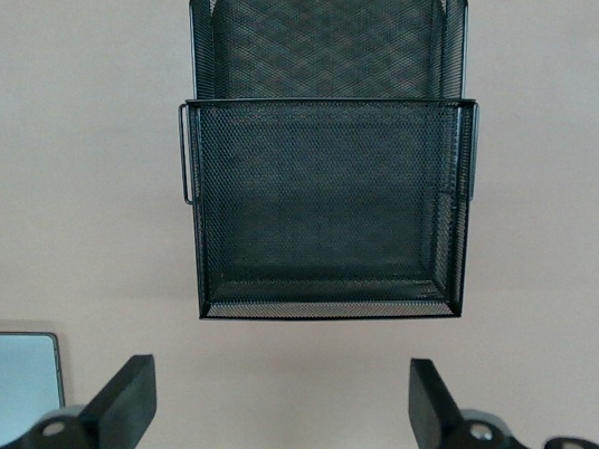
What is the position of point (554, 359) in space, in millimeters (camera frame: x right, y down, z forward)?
(347, 183, 577)

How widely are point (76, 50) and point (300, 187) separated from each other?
0.304 meters

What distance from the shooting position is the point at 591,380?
0.583 m

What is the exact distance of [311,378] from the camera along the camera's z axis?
1.931ft

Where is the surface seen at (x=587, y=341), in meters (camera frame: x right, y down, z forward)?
(0.388, 0.158, 0.570)

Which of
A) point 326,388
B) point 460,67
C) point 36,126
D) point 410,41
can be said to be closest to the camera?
point 460,67

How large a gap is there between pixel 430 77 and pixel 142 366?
18.19 inches

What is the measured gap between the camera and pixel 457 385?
58.8cm

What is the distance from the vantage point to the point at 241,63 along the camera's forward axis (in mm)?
497

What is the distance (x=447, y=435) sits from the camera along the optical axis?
111 millimetres

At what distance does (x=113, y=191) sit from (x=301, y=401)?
37.0 cm

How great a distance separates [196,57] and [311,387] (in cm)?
43.8

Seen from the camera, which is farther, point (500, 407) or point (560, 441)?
point (500, 407)

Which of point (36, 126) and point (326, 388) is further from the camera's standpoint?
point (326, 388)

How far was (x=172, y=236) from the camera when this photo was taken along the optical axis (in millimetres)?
548

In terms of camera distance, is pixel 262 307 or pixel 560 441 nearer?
pixel 560 441

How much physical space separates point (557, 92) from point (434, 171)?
174 mm

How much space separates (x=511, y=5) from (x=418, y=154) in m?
0.200

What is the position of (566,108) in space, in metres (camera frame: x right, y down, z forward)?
(0.322, -0.140, 0.503)

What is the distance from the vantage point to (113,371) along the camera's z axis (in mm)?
593

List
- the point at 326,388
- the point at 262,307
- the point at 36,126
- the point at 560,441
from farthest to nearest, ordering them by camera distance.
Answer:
the point at 326,388, the point at 36,126, the point at 262,307, the point at 560,441

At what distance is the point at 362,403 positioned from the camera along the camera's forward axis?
59.6 cm

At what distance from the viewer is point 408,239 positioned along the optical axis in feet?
1.768
